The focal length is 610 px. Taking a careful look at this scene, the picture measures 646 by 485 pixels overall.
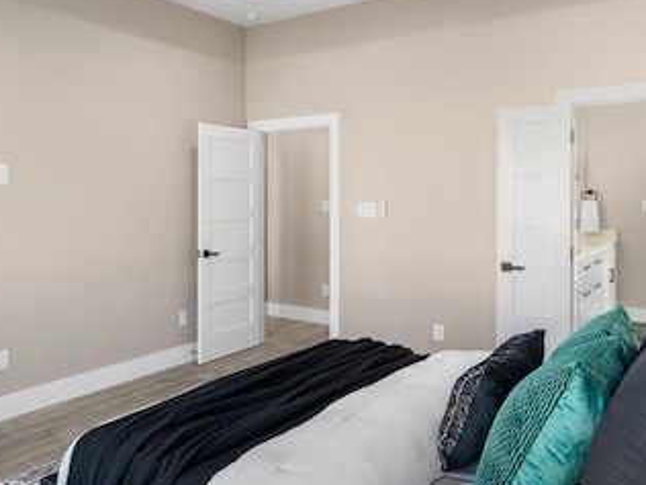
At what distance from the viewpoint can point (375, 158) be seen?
516cm

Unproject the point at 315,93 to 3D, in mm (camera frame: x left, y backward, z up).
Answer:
(76, -5380, 1334)

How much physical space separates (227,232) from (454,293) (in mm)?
1973

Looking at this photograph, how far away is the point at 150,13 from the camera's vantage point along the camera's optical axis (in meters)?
4.72

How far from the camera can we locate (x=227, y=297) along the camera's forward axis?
543cm

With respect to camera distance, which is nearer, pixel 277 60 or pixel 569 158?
pixel 569 158

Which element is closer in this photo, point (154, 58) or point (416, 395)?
point (416, 395)

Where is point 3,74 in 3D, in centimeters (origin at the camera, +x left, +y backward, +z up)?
(208, -373, 109)

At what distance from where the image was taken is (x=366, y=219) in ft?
17.2

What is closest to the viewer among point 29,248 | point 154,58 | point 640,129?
point 29,248

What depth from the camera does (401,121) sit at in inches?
197

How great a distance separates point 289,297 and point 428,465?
18.0 feet

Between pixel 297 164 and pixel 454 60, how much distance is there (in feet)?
9.15

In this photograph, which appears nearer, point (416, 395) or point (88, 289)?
point (416, 395)

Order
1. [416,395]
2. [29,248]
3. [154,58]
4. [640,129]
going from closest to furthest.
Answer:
1. [416,395]
2. [29,248]
3. [154,58]
4. [640,129]

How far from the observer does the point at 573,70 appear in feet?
14.2

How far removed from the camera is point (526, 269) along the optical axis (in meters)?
4.53

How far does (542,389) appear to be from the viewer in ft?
5.27

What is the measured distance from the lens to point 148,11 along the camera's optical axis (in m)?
4.70

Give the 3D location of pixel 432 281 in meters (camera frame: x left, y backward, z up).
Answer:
(-0.84, -4.97, -0.29)

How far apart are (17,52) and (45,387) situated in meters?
2.28

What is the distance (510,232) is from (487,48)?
137 cm

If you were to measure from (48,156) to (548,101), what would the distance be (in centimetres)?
351
